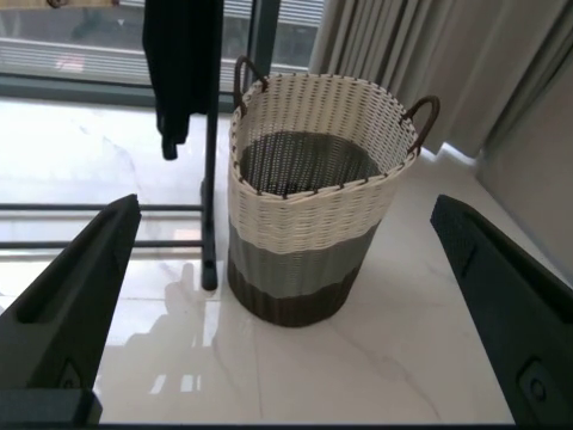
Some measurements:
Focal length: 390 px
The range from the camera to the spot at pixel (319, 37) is 135.5 cm.
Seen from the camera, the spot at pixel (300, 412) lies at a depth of 81.9 cm.
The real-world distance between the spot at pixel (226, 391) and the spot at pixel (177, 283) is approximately 29.7 cm.
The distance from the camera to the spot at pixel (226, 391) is 81.8 cm.
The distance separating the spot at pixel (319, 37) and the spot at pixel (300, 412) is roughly 116.4 cm.
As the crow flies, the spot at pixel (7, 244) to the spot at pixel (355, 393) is 90.3 cm.
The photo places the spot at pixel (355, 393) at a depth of 87.8 cm.
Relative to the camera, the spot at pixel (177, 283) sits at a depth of 97.7 cm.
